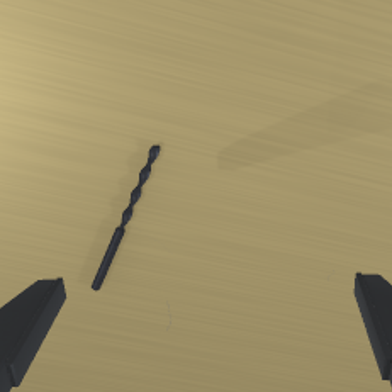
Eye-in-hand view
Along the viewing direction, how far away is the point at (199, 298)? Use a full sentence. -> By my estimate, the point at (199, 298) is 19.1 cm from the camera.
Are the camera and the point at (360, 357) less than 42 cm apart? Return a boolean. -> true
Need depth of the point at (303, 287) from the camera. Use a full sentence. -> From where the picture was taken, the point at (303, 287) is about 18.5 cm away.
